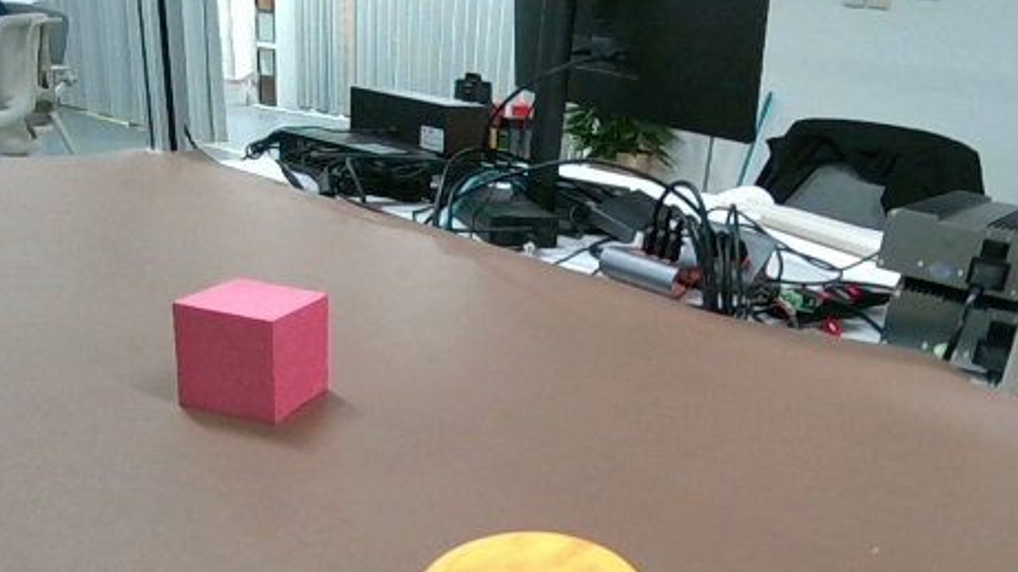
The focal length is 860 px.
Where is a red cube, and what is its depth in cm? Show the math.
Location: (251, 338)
Edges: (176, 351), (327, 351)
Span in the image = 327 - 176 = 151 px
Real span ≈ 7.9 cm
Depth = focal length × real span / span in the image = 860 × 7.9 / 151 = 45.0 cm
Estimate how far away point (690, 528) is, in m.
0.412
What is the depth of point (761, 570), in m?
0.385
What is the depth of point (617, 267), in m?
0.874
